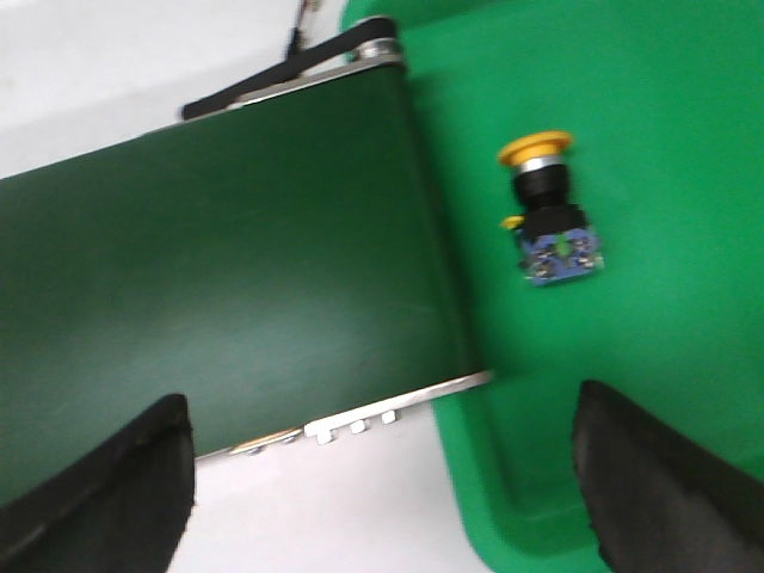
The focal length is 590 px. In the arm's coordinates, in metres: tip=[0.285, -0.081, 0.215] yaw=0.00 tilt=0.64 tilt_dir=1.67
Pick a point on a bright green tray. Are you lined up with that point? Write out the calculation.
Bright green tray: at (669, 119)
Spot straight below the gripper: (419, 436)
Gap right in the picture ≈ 0.147 m
Gap up in the picture ≈ 0.171 m
Picture right, in the arm's axes = (cos(yaw), sin(yaw)) = (cos(0.00), sin(0.00)) = (1.000, 0.000)
Picture up, in the arm's axes = (-sin(yaw), cos(yaw)) = (0.000, 1.000)
Move = gap right * picture right + gap up * picture up = 0.147 * (1.000, 0.000) + 0.171 * (0.000, 1.000) = (0.147, 0.171) m
New position = tip + move = (0.285, -0.081) + (0.147, 0.171) = (0.432, 0.090) m
Distance to move = sqrt(0.147^2 + 0.171^2) = 0.225 m
Lined up (within 0.02 m)? 0.225 >= 0.02, so no
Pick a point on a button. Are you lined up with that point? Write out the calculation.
Button: at (547, 209)
Spot straight below the gripper: (419, 436)
Gap right in the picture ≈ 0.070 m
Gap up in the picture ≈ 0.110 m
Picture right, in the arm's axes = (cos(yaw), sin(yaw)) = (cos(0.00), sin(0.00)) = (1.000, 0.000)
Picture up, in the arm's axes = (-sin(yaw), cos(yaw)) = (0.000, 1.000)
Move = gap right * picture right + gap up * picture up = 0.070 * (1.000, 0.000) + 0.110 * (0.000, 1.000) = (0.070, 0.110) m
New position = tip + move = (0.285, -0.081) + (0.070, 0.110) = (0.355, 0.029) m
Distance to move = sqrt(0.070^2 + 0.110^2) = 0.130 m
Lined up (within 0.02 m)? 0.130 >= 0.02, so no
